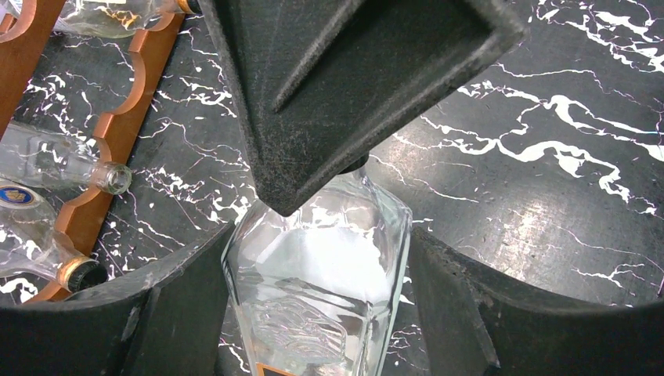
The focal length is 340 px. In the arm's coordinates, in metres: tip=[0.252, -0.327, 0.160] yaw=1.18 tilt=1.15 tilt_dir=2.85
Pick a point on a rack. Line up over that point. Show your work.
Rack: at (23, 31)
Spot straight below the gripper: (320, 231)
Offset right in the picture: about -0.229 m
Offset up in the picture: about 0.157 m
Picture right, in the arm's axes = (cos(yaw), sin(yaw)) = (cos(1.18), sin(1.18)) = (0.381, 0.925)
Picture up, in the arm's axes = (-sin(yaw), cos(yaw)) = (-0.925, 0.381)
Move = offset right * picture right + offset up * picture up = -0.229 * (0.381, 0.925) + 0.157 * (-0.925, 0.381) = (-0.232, -0.152) m
Target = tip + move = (0.252, -0.327) + (-0.232, -0.152) = (0.020, -0.479) m
Distance to move = sqrt((-0.232)^2 + (-0.152)^2) = 0.277 m
Lined up before the move (within 0.02 m)? 0.277 >= 0.02, so no
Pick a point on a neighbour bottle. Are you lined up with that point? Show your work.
Neighbour bottle: at (37, 252)
Spot straight below the gripper: (320, 231)
Offset right in the picture: about -0.305 m
Offset up in the picture: about 0.005 m, ignoring height (the point only appears below the landing spot because of the viewpoint)
Picture right, in the arm's axes = (cos(yaw), sin(yaw)) = (cos(1.18), sin(1.18)) = (0.381, 0.925)
Picture up, in the arm's axes = (-sin(yaw), cos(yaw)) = (-0.925, 0.381)
Move = offset right * picture right + offset up * picture up = -0.305 * (0.381, 0.925) + 0.005 * (-0.925, 0.381) = (-0.121, -0.280) m
Target = tip + move = (0.252, -0.327) + (-0.121, -0.280) = (0.131, -0.607) m
Distance to move = sqrt((-0.121)^2 + (-0.280)^2) = 0.305 m
Lined up (within 0.02 m)? 0.305 >= 0.02, so no
